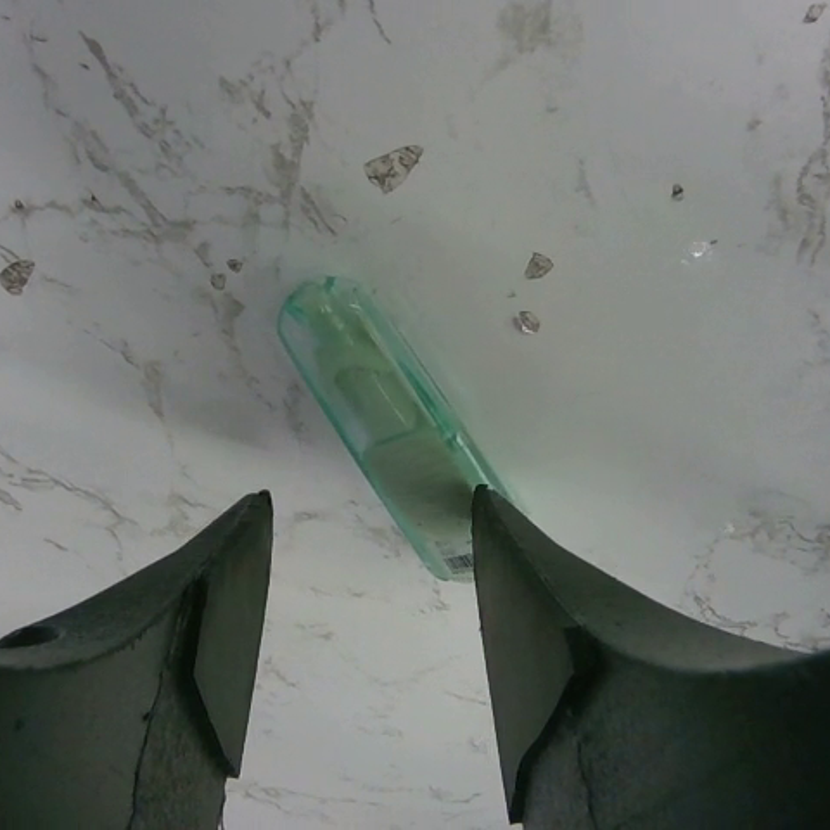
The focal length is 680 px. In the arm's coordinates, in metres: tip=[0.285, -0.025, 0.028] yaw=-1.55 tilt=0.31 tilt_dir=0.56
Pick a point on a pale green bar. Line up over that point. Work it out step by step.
Pale green bar: at (383, 415)
Spot straight below the gripper: (374, 487)
Offset right in the picture ≈ 0.001 m
Offset up in the picture ≈ 0.019 m
Picture right, in the arm's axes = (cos(yaw), sin(yaw)) = (cos(-1.55), sin(-1.55)) = (0.021, -1.000)
Picture up, in the arm's axes = (-sin(yaw), cos(yaw)) = (1.000, 0.021)
Move = offset right * picture right + offset up * picture up = 0.001 * (0.021, -1.000) + 0.019 * (1.000, 0.021) = (0.019, -0.001) m
Target = tip + move = (0.285, -0.025) + (0.019, -0.001) = (0.304, -0.026) m
Length of the move = sqrt(0.019^2 + (-0.001)^2) = 0.019 m
Already lined up (within 0.02 m)? 0.019 < 0.02, so yes
